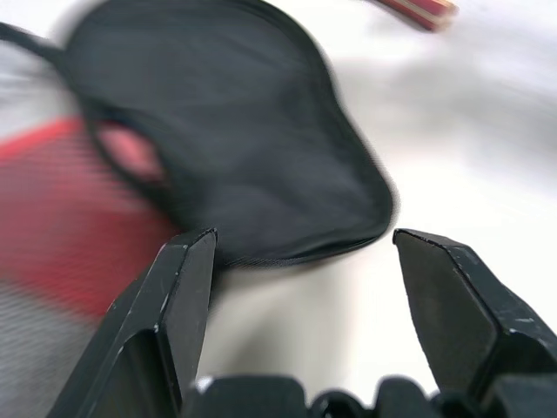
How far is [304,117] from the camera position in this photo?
21.8 cm

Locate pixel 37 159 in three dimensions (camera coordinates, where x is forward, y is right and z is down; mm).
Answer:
(149, -106, -22)

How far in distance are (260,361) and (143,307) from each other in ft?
0.27

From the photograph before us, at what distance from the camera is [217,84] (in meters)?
0.23

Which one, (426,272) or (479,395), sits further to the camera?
(426,272)

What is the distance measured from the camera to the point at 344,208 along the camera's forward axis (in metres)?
0.18

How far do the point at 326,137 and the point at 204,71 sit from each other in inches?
3.71

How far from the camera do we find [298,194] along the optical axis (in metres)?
0.18

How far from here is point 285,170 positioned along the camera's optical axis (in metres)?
0.19

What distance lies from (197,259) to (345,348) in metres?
0.09

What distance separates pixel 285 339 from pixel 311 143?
4.55 inches

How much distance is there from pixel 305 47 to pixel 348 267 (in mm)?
183

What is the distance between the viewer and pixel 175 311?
65 millimetres

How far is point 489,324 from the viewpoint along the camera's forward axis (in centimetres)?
6.2

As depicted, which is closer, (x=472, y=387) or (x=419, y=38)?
(x=472, y=387)

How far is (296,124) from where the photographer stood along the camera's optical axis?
213mm

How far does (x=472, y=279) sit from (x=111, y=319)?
0.07 m

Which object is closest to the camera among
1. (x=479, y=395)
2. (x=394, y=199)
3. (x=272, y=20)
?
(x=479, y=395)

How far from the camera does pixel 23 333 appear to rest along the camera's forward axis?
0.12 meters

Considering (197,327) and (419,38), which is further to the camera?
(419,38)

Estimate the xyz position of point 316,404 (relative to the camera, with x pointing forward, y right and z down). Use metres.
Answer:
(0.060, 0.007, 0.034)

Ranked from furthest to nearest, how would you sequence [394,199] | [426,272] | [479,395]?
[394,199] → [426,272] → [479,395]

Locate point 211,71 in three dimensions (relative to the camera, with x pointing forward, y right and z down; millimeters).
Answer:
(230, -46, -94)
